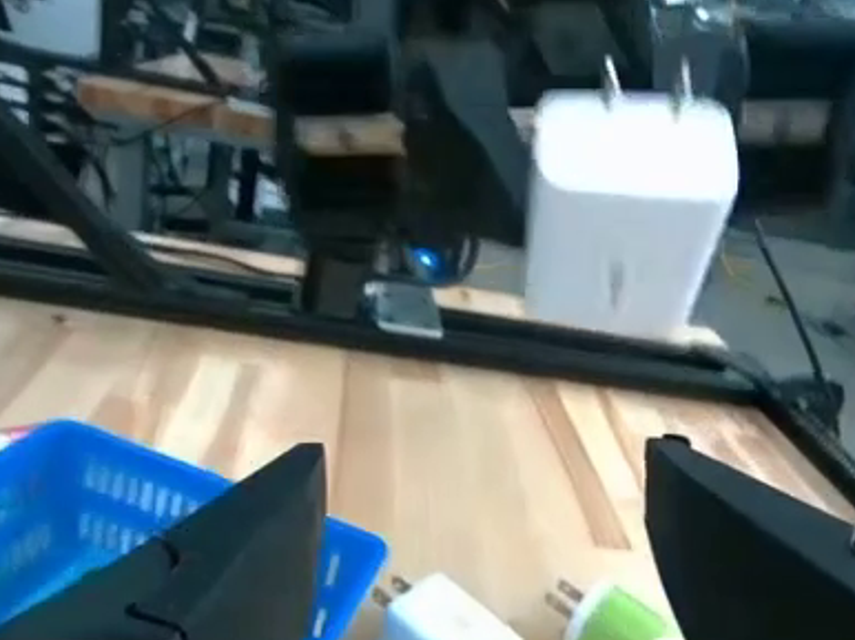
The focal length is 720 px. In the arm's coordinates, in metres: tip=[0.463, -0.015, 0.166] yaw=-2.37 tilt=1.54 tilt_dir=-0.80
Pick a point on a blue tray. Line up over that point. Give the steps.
Blue tray: pixel (60, 519)
Where the gripper would land: below the image
Offset right in the image ≈ -0.146 m
Offset up in the image ≈ 0.160 m
Image right, in the arm's axes = (cos(yaw), sin(yaw)) = (cos(-2.37), sin(-2.37)) = (-0.717, -0.697)
Image up, in the arm's axes = (-sin(yaw), cos(yaw)) = (0.697, -0.717)
Move = offset right × image right + offset up × image up = -0.146 × (-0.717, -0.697) + 0.160 × (0.697, -0.717) = (0.216, -0.013) m
New position = tip + move = (0.463, -0.015) + (0.216, -0.013) = (0.679, -0.028) m
Length of the move = √(0.216² + (-0.013)²) = 0.216 m
Lined up to begin with (within 0.02 m)? 0.216 ≥ 0.02, so no
